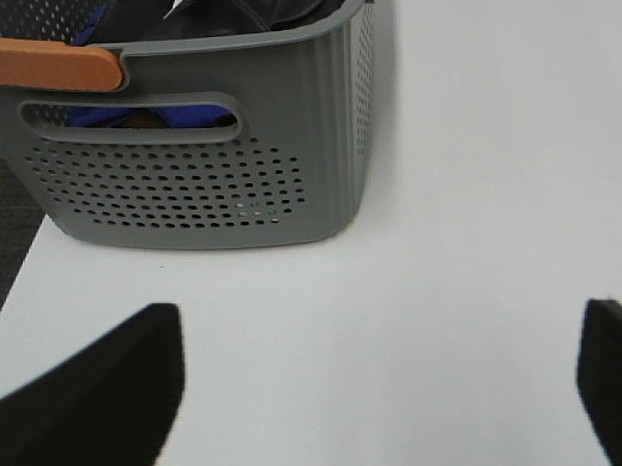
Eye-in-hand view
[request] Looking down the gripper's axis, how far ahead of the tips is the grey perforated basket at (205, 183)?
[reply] Estimated 25.3 cm.
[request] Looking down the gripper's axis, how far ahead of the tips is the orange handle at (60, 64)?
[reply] Estimated 19.4 cm.
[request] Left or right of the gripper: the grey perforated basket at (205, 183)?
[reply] Left, I think.
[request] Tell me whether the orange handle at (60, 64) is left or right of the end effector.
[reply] The answer is left.
